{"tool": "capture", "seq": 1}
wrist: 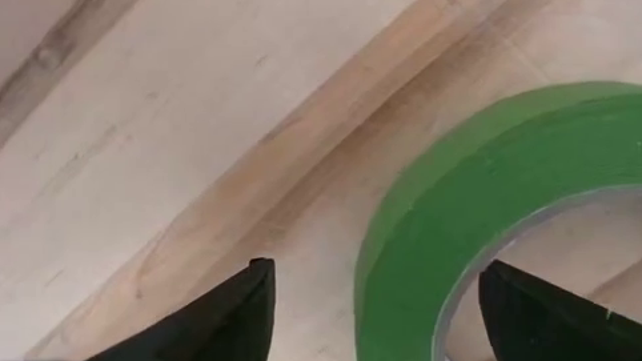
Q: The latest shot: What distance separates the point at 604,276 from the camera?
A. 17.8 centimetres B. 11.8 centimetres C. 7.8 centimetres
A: B
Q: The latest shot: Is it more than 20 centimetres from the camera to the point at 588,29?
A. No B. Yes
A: A
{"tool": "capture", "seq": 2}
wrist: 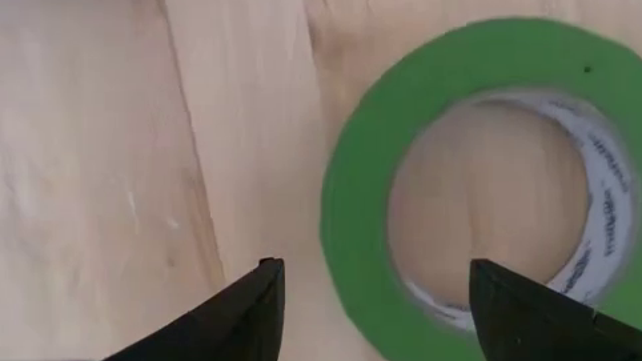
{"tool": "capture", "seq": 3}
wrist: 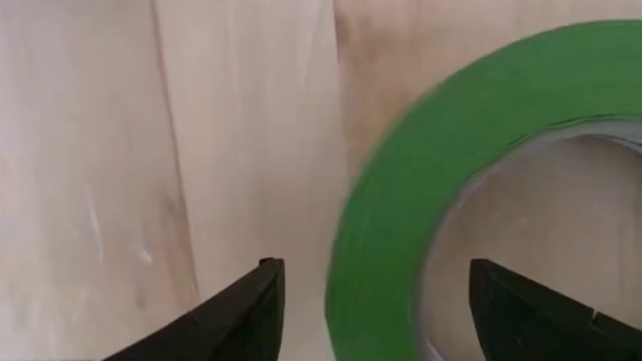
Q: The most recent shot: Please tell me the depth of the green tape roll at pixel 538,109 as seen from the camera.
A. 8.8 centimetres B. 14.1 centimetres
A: A
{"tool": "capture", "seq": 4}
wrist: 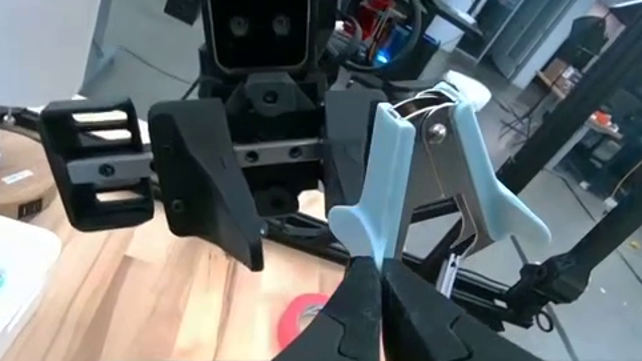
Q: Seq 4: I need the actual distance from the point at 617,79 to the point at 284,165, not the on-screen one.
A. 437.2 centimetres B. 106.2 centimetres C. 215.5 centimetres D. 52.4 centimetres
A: D
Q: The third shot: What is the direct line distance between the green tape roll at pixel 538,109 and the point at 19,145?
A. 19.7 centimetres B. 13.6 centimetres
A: B
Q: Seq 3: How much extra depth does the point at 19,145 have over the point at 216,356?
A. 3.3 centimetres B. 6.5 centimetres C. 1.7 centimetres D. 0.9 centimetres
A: B
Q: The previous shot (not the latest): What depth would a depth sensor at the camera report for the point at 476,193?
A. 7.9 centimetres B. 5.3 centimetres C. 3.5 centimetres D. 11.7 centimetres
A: D
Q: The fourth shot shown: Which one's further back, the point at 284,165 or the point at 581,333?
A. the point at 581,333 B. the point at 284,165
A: A
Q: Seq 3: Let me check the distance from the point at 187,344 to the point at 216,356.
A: 0.5 centimetres
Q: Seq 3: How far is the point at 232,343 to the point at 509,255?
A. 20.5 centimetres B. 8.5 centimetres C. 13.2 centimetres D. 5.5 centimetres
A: B
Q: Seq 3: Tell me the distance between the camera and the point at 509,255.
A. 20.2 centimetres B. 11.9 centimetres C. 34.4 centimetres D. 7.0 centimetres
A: B
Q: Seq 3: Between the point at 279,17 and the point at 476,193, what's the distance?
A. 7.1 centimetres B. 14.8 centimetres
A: A
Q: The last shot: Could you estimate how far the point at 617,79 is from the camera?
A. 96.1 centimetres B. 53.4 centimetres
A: B
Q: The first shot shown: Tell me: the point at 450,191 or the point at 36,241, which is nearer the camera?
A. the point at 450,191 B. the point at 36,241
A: A
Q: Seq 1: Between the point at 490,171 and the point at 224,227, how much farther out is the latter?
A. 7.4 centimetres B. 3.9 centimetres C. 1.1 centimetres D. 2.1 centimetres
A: B
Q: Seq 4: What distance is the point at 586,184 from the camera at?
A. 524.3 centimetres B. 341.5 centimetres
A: A
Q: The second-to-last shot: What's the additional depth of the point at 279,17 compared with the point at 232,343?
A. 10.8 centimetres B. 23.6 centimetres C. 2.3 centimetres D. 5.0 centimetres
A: D
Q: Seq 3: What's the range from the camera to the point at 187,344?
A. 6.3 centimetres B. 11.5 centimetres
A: A
